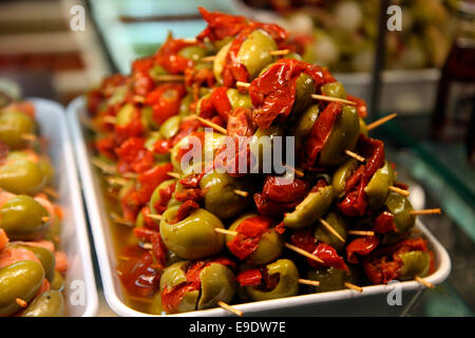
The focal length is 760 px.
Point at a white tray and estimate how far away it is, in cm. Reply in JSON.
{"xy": [269, 306], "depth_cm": 38.9}
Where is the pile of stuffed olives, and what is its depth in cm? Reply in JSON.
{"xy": [252, 205], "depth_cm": 41.5}
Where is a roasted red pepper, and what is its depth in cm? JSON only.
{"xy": [280, 90], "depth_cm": 39.0}
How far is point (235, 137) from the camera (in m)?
0.403
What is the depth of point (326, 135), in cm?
39.4
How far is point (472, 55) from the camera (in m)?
0.535
